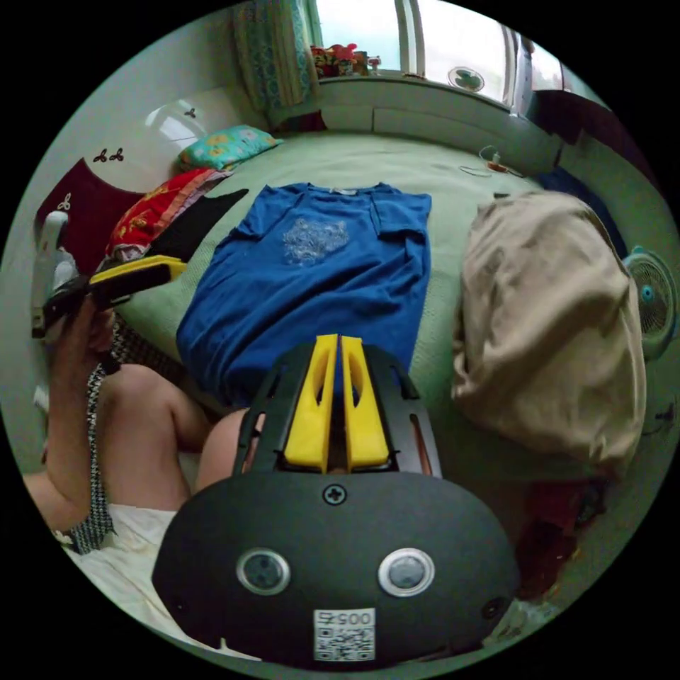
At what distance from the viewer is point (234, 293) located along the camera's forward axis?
0.33 metres

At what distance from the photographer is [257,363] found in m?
0.27

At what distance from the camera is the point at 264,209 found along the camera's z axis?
0.43 metres

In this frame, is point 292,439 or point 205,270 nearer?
point 292,439

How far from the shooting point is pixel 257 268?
13.81 inches

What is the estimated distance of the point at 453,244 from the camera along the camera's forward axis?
12.70 inches

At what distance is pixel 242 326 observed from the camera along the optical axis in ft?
0.98

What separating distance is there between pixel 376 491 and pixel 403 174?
0.77 meters

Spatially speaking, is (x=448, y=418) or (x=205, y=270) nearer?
(x=448, y=418)

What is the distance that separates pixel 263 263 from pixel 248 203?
0.991 feet

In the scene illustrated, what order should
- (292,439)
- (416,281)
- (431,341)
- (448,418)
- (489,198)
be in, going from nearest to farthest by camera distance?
(292,439), (448,418), (431,341), (416,281), (489,198)

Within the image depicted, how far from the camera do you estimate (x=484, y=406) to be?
4.94 inches

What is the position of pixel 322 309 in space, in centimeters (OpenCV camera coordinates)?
(-2.4, -5.0, 28.6)

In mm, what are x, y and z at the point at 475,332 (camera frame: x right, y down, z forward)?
(125, -10, 157)

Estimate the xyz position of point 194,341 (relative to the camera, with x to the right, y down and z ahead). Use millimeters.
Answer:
(-278, -4, 322)

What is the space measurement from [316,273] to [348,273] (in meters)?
0.05

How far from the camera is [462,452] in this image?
0.20m

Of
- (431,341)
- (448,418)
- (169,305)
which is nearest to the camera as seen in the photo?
(448,418)

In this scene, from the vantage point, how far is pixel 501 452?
195 mm

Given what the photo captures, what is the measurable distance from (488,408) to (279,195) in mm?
639

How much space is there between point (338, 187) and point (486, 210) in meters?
0.41

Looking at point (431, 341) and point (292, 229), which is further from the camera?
point (292, 229)

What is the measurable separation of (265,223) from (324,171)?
0.34 meters
